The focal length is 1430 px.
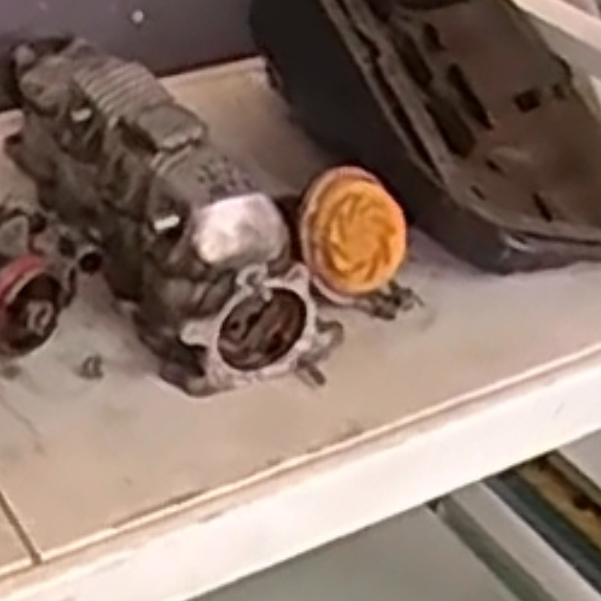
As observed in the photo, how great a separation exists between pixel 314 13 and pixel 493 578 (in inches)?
29.87

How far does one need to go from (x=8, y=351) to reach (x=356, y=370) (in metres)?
0.254

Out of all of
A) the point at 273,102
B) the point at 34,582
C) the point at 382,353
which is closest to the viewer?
the point at 34,582

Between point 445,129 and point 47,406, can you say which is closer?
point 47,406

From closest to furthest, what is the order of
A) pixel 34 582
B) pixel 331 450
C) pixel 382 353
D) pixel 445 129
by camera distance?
1. pixel 34 582
2. pixel 331 450
3. pixel 382 353
4. pixel 445 129

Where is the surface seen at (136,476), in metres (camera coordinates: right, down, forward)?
(-0.109, 0.117, 0.968)

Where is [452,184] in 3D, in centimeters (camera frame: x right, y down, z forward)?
(12.1, -9.2, 113.2)

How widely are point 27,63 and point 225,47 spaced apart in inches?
8.82

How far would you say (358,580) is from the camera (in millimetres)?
1683

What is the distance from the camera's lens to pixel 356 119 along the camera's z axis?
1.248m

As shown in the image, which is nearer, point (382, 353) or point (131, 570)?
point (131, 570)

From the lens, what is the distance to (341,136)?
129.7 cm

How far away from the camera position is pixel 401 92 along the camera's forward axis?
1195 mm

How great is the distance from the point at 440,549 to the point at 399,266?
2.278 ft

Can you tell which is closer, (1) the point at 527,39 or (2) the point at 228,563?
(2) the point at 228,563

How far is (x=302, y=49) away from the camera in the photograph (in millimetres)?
1309

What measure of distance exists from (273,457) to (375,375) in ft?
0.404

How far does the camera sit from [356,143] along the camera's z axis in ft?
4.152

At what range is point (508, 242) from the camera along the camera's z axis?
3.688 feet

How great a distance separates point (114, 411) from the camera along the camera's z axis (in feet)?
3.389

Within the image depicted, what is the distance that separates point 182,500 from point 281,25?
1.845ft

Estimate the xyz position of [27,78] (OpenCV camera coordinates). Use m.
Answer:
(-0.249, -0.203, 1.300)

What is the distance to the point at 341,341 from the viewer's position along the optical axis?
1064 millimetres
